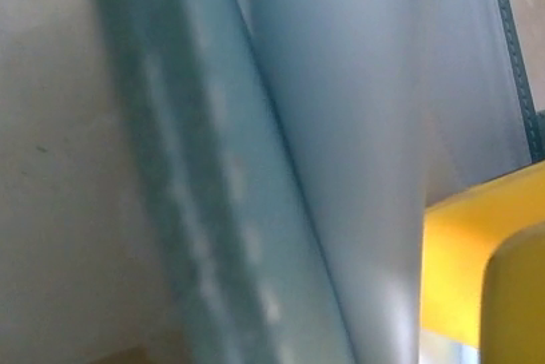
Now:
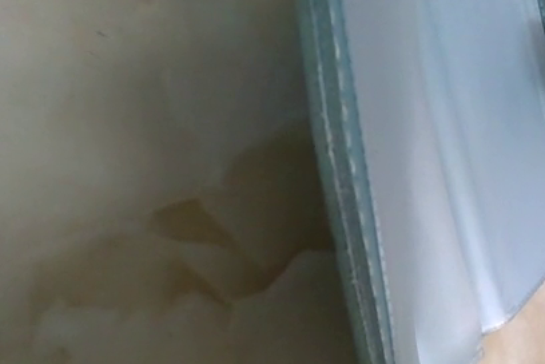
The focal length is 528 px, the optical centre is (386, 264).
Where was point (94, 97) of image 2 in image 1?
[20, 226]
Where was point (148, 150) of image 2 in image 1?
[85, 289]
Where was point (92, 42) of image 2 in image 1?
[27, 158]
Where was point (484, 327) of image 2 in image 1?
out of view
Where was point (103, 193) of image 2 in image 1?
[15, 348]
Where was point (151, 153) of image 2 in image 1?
[88, 293]
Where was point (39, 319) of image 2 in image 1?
out of view
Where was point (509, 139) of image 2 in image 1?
hidden
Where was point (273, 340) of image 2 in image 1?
out of view
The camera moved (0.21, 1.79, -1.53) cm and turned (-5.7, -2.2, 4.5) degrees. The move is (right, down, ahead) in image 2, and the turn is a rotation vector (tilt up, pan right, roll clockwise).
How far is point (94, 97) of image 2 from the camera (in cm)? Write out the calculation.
In image 1: (20, 226)
Lens distortion: too large to triangulate
Depth: about 8.0 cm
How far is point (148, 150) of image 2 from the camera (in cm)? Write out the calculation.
In image 1: (85, 289)
Lens distortion: small
With the camera's turn undone = (85, 289) rotated by (5.7, 2.2, -4.5) degrees = (113, 259)
Disparity in y = 259 - 150 = 109 px
Pixels from centre = 259 - 264 = -5 px
Depth = (focal length * move down - pixels from centre * move ahead) / disparity = (528 * 1.79 - (-5) * (-1.53)) / 109 = (945.12 - 7.65) / 109 = 937.47 / 109 = 8.6 cm
